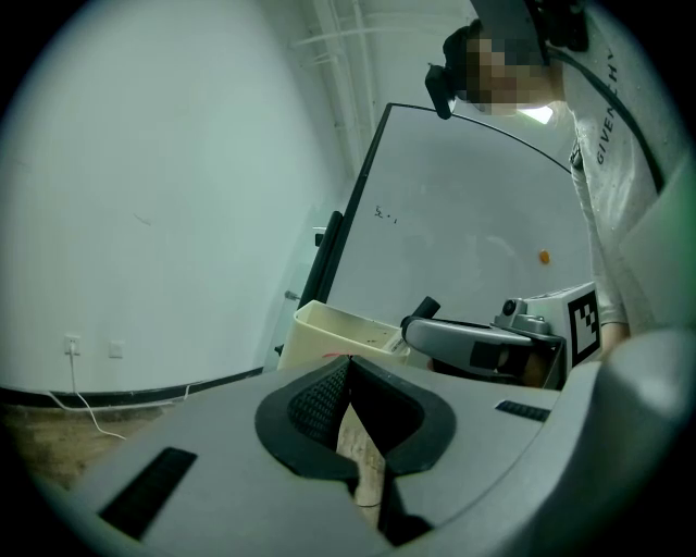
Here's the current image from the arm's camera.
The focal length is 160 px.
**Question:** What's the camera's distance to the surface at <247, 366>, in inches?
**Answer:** 64.0 in

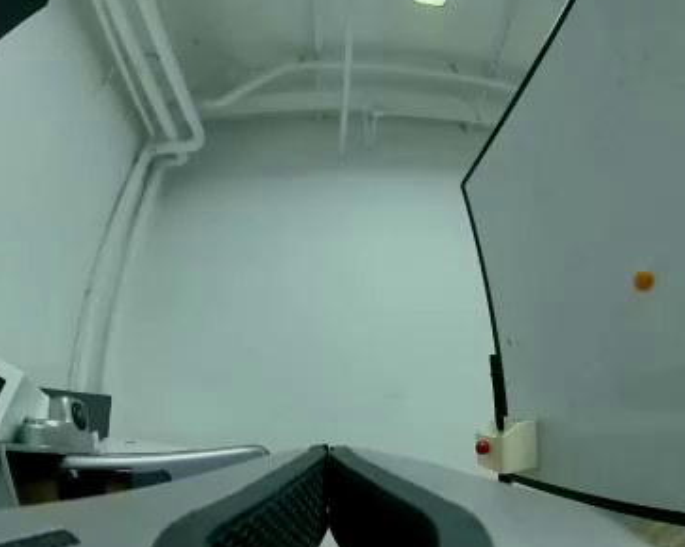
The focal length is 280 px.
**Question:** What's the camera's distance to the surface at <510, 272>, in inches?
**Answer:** 30.6 in

